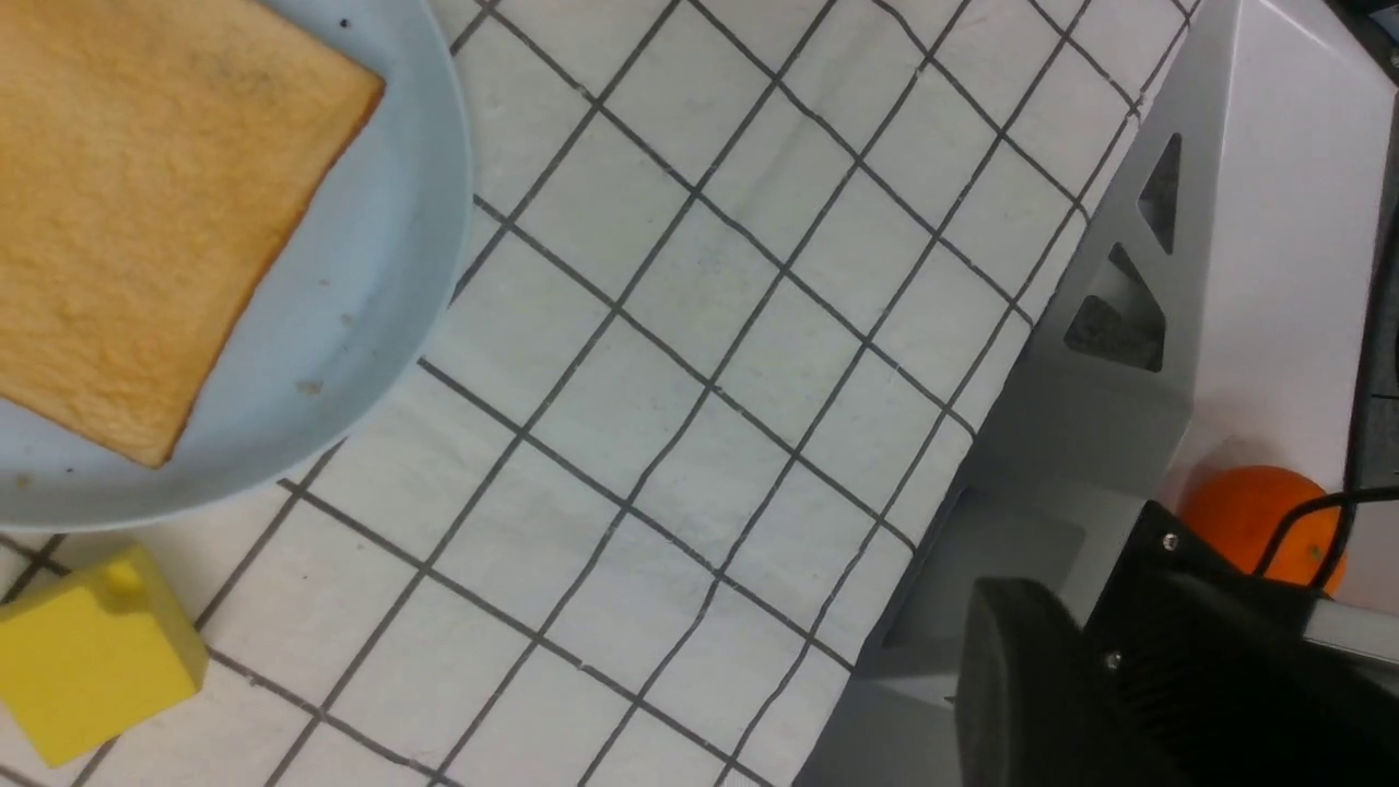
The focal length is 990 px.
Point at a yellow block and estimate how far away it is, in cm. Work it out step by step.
Position in the image: (104, 657)
Opposite edges: (55, 584), (130, 725)
Size in the image = √((130 − 55)² + (725 − 584)²) = 160 px
Real size ≈ 3.9 cm
Depth = focal length × real size / size in the image = 990 × 3.9 / 160 = 24.1 cm
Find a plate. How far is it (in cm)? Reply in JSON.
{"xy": [347, 304], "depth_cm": 27.8}
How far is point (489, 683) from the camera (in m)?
0.30
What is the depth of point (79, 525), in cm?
24.5
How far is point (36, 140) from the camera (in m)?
0.24
